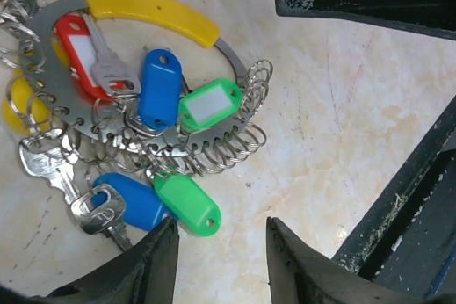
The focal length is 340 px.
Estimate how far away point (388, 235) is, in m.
0.302
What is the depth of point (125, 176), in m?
0.182
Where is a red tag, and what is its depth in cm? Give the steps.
Position in the image: (72, 32)
Endpoints: (65, 15), (103, 99)
Apparent size = √((103 − 65)² + (99 − 15)²) = 92 px
True size ≈ 4.7 cm
Depth = focal length × true size / apparent size = 340 × 4.7 / 92 = 17.4 cm
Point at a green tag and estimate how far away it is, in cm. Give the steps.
Position in the image: (179, 192)
Endpoints: (166, 179), (216, 231)
Apparent size = √((216 − 166)² + (231 − 179)²) = 72 px
True size ≈ 4.3 cm
Depth = focal length × true size / apparent size = 340 × 4.3 / 72 = 20.3 cm
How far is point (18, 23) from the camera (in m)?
0.163
